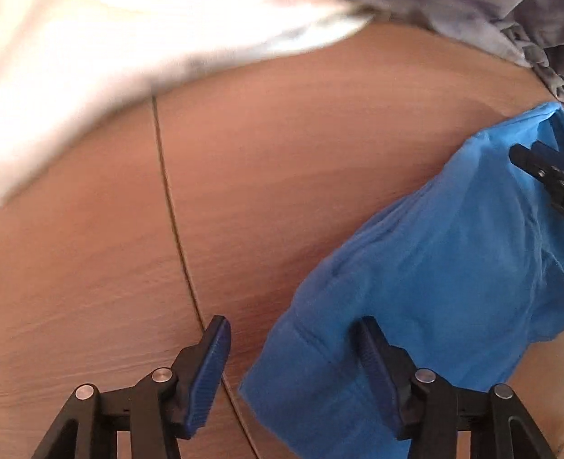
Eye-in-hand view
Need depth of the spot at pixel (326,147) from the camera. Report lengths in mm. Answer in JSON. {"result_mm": 166}
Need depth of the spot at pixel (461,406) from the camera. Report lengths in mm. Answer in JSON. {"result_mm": 58}
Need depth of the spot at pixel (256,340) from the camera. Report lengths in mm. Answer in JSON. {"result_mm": 134}
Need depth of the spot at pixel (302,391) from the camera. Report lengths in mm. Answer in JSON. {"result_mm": 113}
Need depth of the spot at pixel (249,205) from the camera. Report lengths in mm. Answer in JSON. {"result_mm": 151}
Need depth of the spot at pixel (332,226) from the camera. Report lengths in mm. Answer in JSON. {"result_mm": 154}
